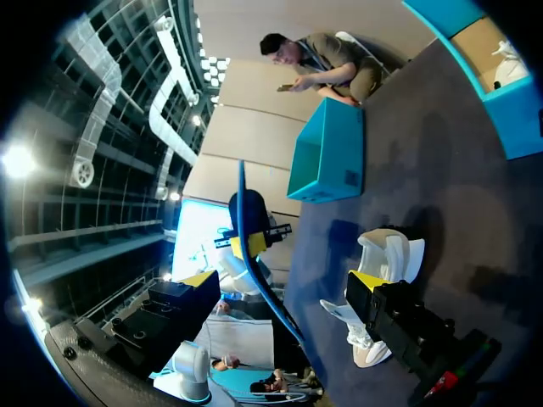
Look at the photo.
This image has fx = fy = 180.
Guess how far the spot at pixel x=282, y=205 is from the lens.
2.17 meters or so.

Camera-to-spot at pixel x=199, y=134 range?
5.66 meters.

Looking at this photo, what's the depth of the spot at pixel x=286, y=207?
Estimated at 2.17 meters.

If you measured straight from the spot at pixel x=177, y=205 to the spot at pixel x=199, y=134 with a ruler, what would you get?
Roughly 2.74 meters in a straight line.

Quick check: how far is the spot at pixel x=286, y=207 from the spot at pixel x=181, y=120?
About 5.40 meters, straight-line.

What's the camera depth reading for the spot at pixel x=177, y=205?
Roughly 5.74 meters.

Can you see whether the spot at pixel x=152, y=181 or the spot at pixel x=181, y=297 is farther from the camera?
The more distant is the spot at pixel x=152, y=181.

